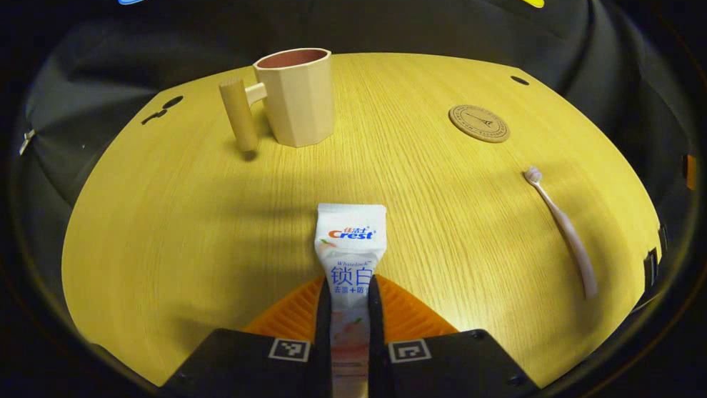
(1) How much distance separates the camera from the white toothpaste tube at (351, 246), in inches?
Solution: 6
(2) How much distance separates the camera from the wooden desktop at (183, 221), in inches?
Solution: 7
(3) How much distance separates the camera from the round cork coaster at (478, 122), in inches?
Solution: 10
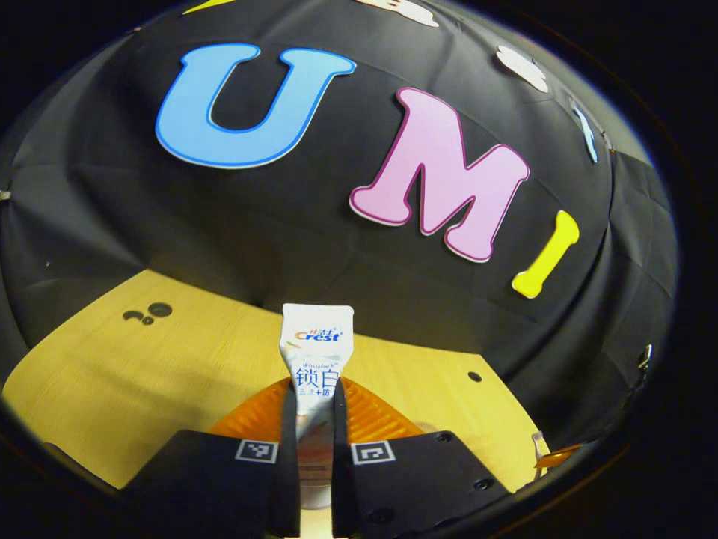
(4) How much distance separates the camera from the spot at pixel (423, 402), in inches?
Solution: 17
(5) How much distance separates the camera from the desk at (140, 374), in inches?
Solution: 8
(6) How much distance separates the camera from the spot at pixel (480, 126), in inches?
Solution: 14
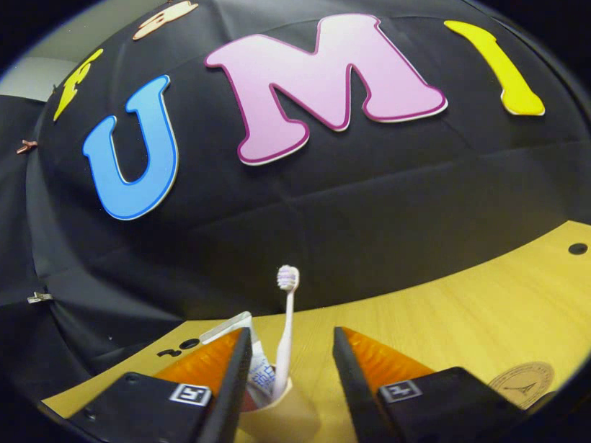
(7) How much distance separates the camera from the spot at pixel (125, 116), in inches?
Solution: 14
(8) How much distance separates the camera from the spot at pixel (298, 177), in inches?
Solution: 14
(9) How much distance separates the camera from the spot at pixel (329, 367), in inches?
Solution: 11
